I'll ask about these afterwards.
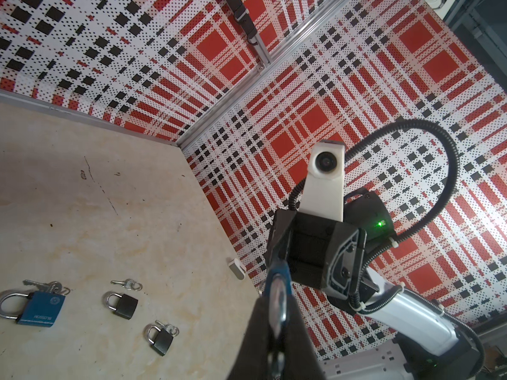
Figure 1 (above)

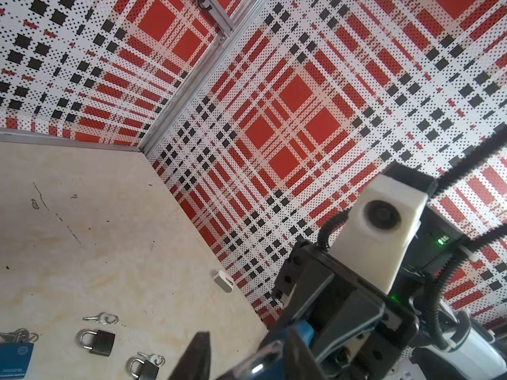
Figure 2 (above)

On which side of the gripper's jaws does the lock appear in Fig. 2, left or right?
left
